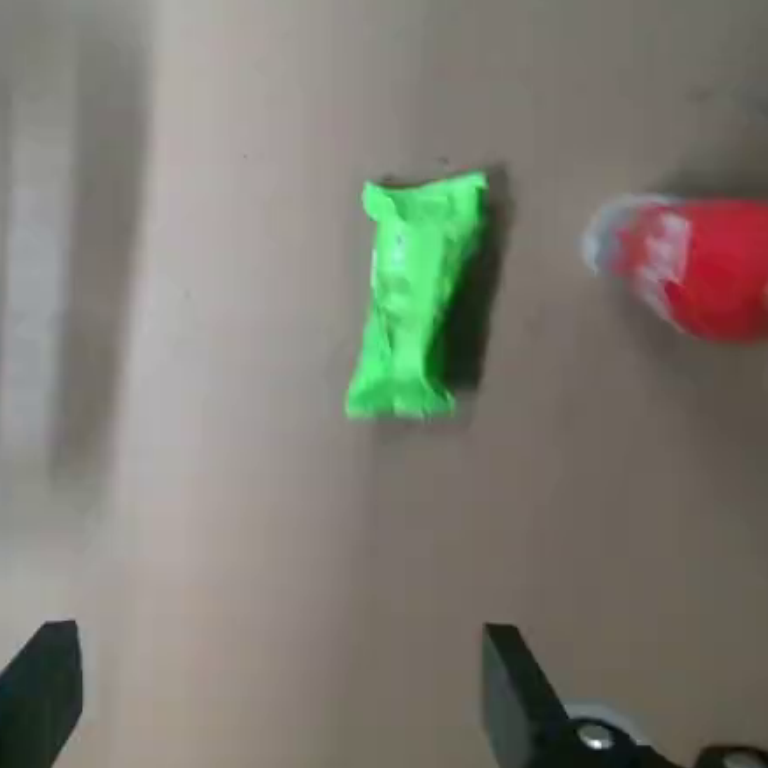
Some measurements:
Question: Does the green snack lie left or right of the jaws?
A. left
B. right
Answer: B

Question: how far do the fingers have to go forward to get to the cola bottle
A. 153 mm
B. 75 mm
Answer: B

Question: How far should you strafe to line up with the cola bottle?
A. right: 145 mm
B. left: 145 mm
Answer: A

